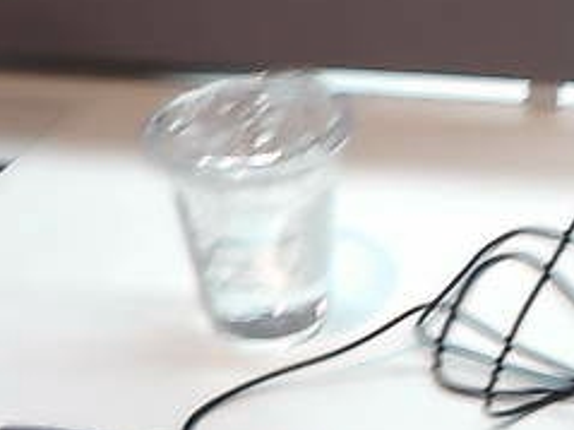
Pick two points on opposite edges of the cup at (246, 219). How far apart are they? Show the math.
Real size: about 12.2 cm
Endpoints: (246, 78), (246, 339)
Apparent size = 339 - 78 = 261 px
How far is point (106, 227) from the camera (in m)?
0.611
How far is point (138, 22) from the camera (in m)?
0.751
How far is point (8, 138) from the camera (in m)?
0.714
